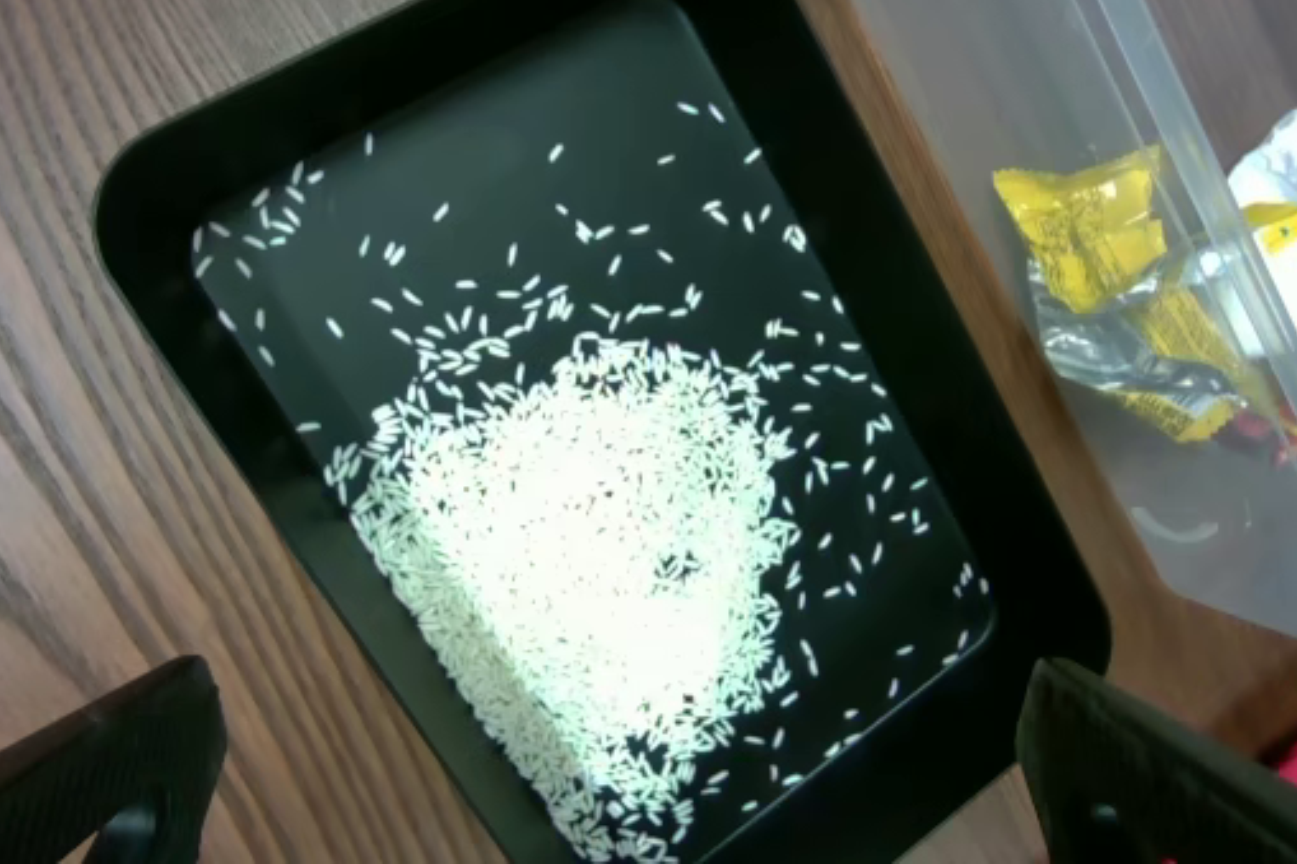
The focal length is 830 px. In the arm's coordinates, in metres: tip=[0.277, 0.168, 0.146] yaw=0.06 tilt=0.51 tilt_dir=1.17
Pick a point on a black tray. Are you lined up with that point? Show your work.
Black tray: pixel (505, 31)
Going straight down, the gripper lands at: (497, 521)
Offset right in the picture ≈ -0.001 m
Offset up in the picture ≈ 0.139 m
Picture right, in the arm's axes = (cos(yaw), sin(yaw)) = (cos(0.06), sin(0.06)) = (0.998, 0.060)
Picture up, in the arm's axes = (-sin(yaw), cos(yaw)) = (-0.060, 0.998)
Move = offset right * picture right + offset up * picture up = -0.001 * (0.998, 0.060) + 0.139 * (-0.060, 0.998) = (-0.009, 0.139) m
Goal = tip + move = (0.277, 0.168) + (-0.009, 0.139) = (0.268, 0.307) m
Length of the move = sqrt((-0.009)^2 + 0.139^2) = 0.139 m
Lined up (within 0.02 m)? 0.139 >= 0.02, so no
